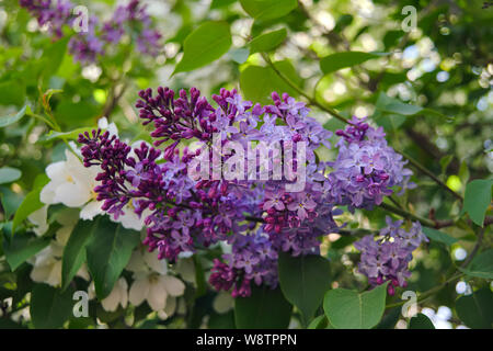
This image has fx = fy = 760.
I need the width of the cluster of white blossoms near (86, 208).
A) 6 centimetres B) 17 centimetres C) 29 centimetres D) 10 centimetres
D
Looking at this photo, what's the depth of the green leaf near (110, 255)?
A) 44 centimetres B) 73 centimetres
A
